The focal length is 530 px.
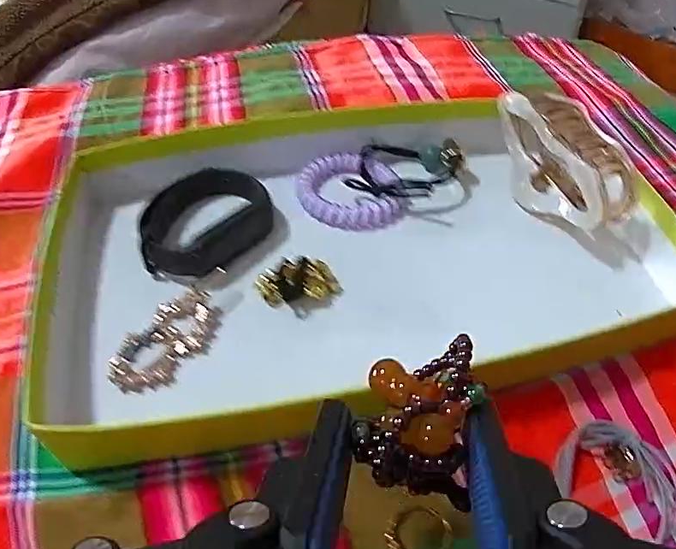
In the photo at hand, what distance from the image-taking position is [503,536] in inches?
2.73

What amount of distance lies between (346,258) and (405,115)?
0.089m

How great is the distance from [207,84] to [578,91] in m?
0.267

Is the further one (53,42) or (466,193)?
(53,42)

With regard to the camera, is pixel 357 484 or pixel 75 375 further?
pixel 75 375

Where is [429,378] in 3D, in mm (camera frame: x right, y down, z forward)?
(20, 23, 114)

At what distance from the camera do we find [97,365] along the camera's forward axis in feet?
0.635

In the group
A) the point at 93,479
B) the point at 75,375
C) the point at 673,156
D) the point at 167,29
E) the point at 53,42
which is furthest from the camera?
the point at 167,29

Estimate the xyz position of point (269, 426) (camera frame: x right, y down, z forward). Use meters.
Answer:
(-0.023, 0.048, 0.162)

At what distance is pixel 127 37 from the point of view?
1.568 feet

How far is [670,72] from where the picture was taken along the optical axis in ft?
3.099

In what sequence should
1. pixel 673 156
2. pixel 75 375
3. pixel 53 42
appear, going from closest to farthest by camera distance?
pixel 75 375 < pixel 673 156 < pixel 53 42

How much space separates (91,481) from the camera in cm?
16.2

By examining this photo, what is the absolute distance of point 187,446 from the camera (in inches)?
6.37

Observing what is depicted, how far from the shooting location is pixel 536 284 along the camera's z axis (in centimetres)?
22.4

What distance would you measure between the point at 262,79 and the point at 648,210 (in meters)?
0.252

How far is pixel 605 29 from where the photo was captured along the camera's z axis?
938 mm

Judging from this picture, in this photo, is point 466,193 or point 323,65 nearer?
point 466,193

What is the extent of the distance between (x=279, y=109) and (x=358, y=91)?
0.054 metres

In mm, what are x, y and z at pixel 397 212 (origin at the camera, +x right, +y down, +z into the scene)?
(28, -30, 251)

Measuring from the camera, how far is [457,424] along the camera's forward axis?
104 millimetres

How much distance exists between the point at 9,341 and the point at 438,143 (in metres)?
0.238

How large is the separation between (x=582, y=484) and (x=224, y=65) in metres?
0.338
